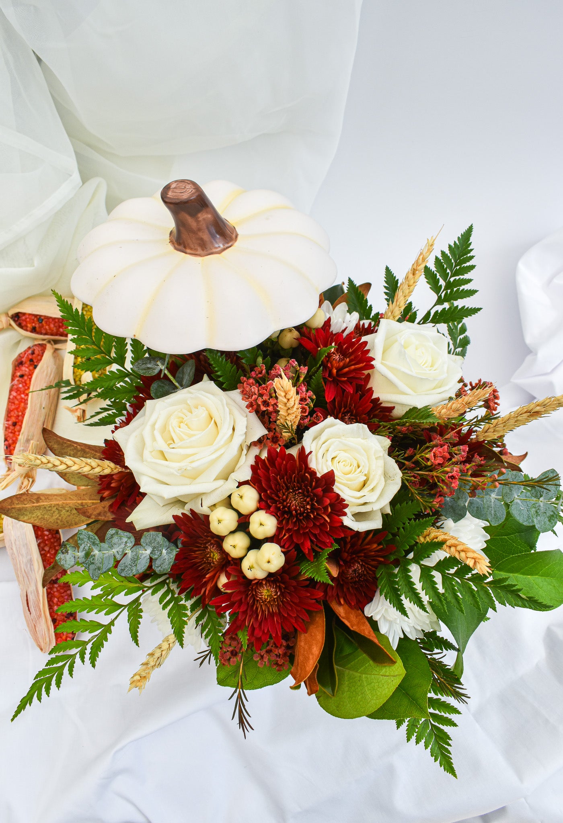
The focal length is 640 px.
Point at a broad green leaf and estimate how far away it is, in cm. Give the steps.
Position in the image: (360, 679)
Edge pixels: (337, 716), (386, 637)
Size in the image = sqrt((386 - 337)^2 + (716 - 637)^2) = 93 px
Real size ≈ 6.5 cm
Distance from the camera = focal length * real size / size in the image = 640 * 6.5 / 93 = 44.7 cm
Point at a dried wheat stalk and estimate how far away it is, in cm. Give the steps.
Position in the image: (67, 464)
Edge pixels: (11, 459), (127, 469)
Size in the image = sqrt((127 - 11)^2 + (469 - 459)^2) = 116 px
Real size ≈ 7.5 cm
Distance from the camera = focal length * real size / size in the image = 640 * 7.5 / 116 = 41.4 cm
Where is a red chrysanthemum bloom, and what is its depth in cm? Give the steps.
Position in the image: (299, 500)
Edge pixels: (267, 453), (328, 545)
Size in the image = sqrt((328 - 267)^2 + (545 - 453)^2) = 110 px
Real size ≈ 7.2 cm
Distance from the camera = focal length * real size / size in the image = 640 * 7.2 / 110 = 41.9 cm
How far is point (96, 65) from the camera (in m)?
0.630
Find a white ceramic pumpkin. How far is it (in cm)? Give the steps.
Position in the image: (204, 267)
Edge pixels: (73, 277), (330, 259)
Size in the image = sqrt((330 - 73)^2 + (277 - 259)^2) = 258 px
Real size ≈ 17.8 cm
Distance from the camera = focal length * real size / size in the image = 640 * 17.8 / 258 = 44.2 cm
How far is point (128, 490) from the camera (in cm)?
47.7
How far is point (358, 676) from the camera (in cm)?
44.6
